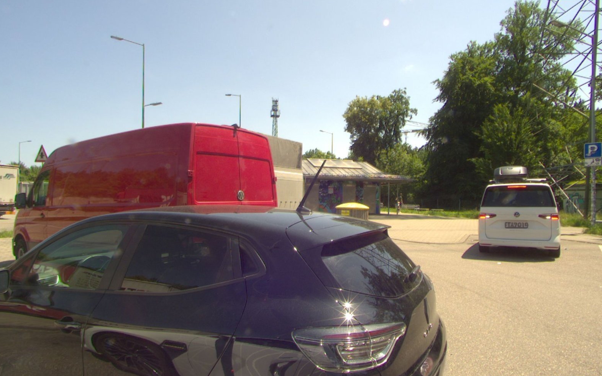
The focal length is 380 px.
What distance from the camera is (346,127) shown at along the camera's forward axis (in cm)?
6545

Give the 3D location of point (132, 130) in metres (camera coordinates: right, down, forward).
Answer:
(-2.61, -0.85, 5.84)

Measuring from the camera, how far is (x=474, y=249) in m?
11.3

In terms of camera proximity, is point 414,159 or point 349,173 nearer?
point 349,173

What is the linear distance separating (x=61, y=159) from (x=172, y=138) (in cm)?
352

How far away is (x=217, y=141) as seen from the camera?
526cm

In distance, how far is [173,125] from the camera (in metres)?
5.25

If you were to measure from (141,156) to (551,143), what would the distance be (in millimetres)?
58661

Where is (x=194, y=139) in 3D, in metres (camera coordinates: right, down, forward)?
(-1.42, -0.61, 5.01)

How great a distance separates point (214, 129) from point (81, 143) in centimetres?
320

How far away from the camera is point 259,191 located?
19.3 ft

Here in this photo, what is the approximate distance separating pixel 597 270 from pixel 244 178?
769cm

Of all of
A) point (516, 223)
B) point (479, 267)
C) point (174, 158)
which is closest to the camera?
point (174, 158)

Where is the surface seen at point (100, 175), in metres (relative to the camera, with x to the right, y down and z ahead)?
(-3.32, -0.20, 6.24)

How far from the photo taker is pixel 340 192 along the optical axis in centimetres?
2979

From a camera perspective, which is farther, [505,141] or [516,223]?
[505,141]

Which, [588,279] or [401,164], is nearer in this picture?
[588,279]

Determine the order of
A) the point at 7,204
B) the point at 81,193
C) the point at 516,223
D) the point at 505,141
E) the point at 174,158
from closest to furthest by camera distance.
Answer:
the point at 174,158 < the point at 81,193 < the point at 516,223 < the point at 7,204 < the point at 505,141

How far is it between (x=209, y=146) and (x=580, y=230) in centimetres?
1887

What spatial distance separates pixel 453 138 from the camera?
51.6m

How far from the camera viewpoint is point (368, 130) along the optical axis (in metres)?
64.8

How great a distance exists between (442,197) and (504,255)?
1903 inches

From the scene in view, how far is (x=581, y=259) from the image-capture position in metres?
9.28
